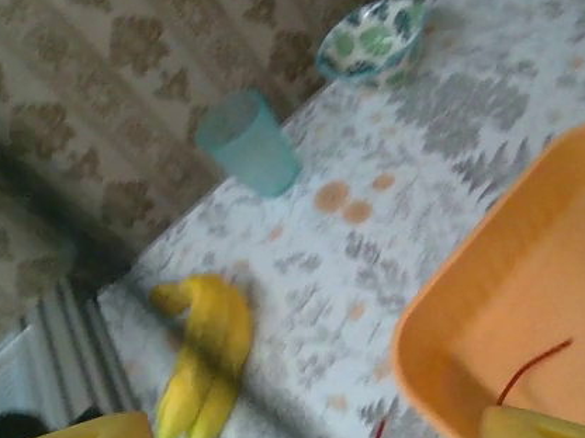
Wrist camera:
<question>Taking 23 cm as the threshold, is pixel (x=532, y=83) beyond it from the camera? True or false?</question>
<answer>true</answer>
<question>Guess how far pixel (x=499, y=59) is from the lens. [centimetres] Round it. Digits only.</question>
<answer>54</answer>
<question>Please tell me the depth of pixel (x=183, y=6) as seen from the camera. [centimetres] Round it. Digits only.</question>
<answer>61</answer>
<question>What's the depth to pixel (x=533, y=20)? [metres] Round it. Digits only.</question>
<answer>0.55</answer>
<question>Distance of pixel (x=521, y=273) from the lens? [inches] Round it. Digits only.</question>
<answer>16</answer>
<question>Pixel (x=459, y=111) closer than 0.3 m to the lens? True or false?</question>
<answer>false</answer>
